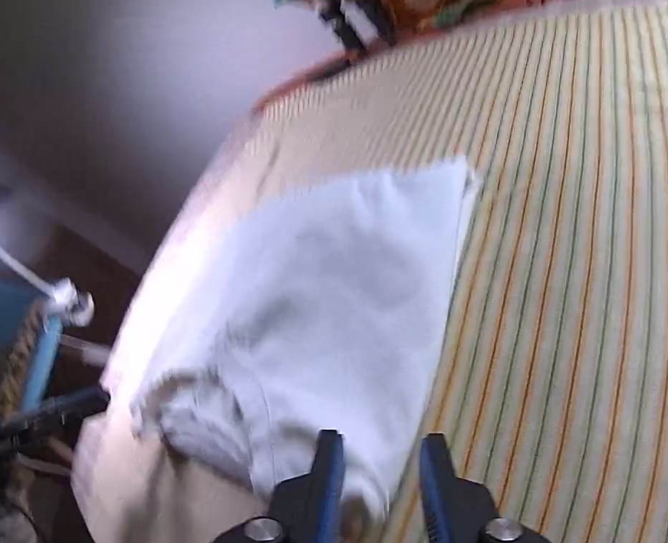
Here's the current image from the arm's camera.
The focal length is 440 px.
Q1. What depth does the camera see the point at <512, 417> at? Answer in inches.
A1. Its depth is about 5.8 inches.

Q2. What's the z-distance of the point at <403, 349> from the camera? Answer in inches.
A2. The point at <403, 349> sits about 7.4 inches away.

Q3. distance from camera to the point at <454, 200>? Answer in inches.
A3. I'd say 8.6 inches.

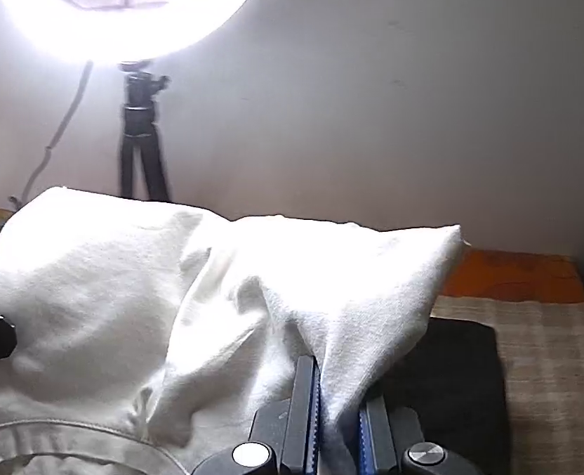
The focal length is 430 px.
Q4. What depth does the camera see the point at <508, 129> at? Answer in inches.
A4. Its depth is about 13.0 inches.

Q5. What's the z-distance of the point at <308, 26> from the camera? Answer in inches.
A5. The point at <308, 26> sits about 12.4 inches away.

Q6. distance from camera to the point at <15, 79>? Answer in inches.
A6. I'd say 14.9 inches.

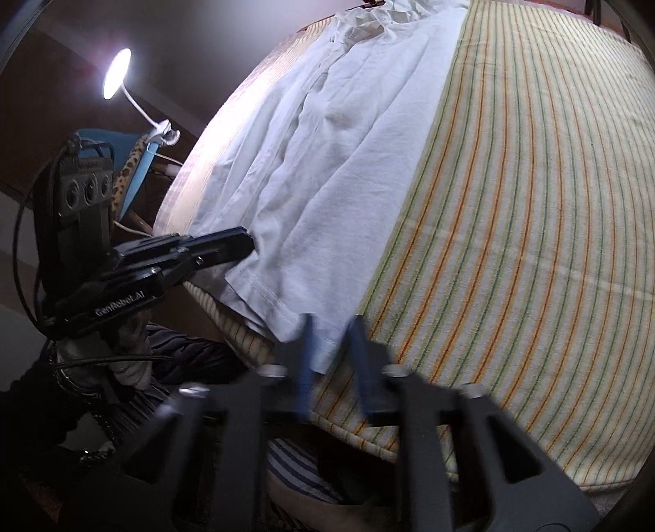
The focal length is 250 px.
Q7. What depth does the camera see the point at <409, 262> at? Answer in inches.
A7. Its depth is about 4.7 inches.

Q8. What's the z-distance of the point at <411, 204> from the camera? Answer in inches.
A8. The point at <411, 204> sits about 5.1 inches away.

Q9. distance from camera to the point at <186, 349>? Answer in inches.
A9. I'd say 13.7 inches.

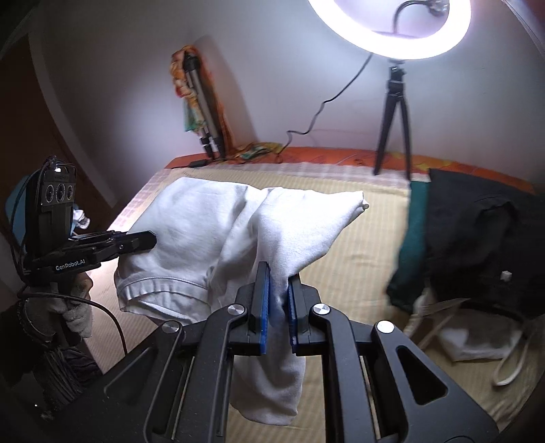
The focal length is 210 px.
Q10. What depth does the camera see the point at <96, 286> at? Answer in inches.
A10. Its depth is about 13.4 inches.

Q11. What's the z-distance of the point at <152, 62> from the camera? Answer in inches.
A11. The point at <152, 62> sits about 16.5 inches away.

Q12. distance from camera to the point at <332, 344>? Answer in inches.
A12. I'd say 2.2 inches.

